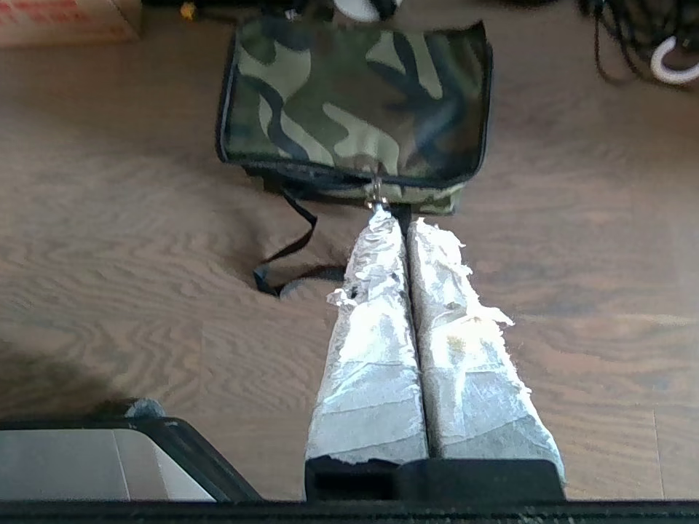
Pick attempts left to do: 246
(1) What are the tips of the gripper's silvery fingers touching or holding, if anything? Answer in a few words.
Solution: a metal clip on the bag
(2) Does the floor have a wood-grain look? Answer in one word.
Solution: Yes
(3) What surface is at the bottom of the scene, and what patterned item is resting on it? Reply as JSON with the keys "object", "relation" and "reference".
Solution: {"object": "camouflage bag", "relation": "on", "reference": "floor"}
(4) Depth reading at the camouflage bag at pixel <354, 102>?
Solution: 21 in
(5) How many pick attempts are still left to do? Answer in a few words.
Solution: 246 pick attempts
